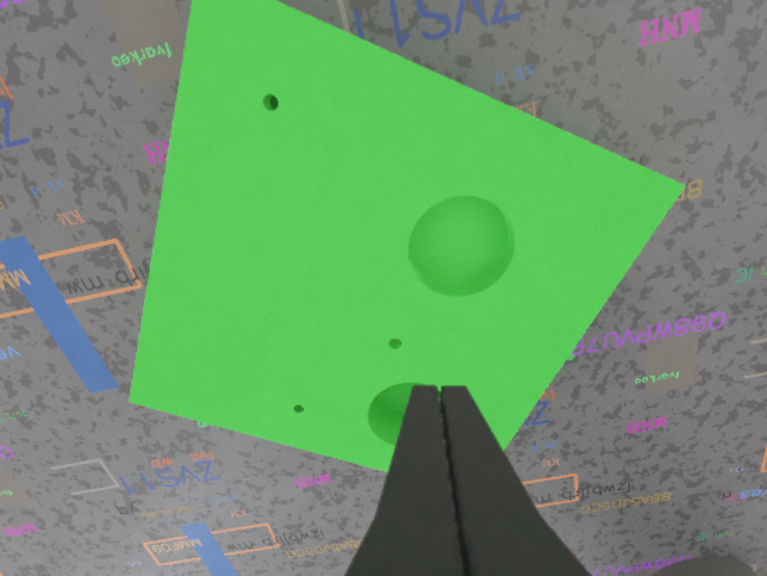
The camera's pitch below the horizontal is 65°.
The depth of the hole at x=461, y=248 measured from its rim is 1 centimeter.
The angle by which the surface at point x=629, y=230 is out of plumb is 90°.
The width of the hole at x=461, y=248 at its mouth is 4 centimeters.
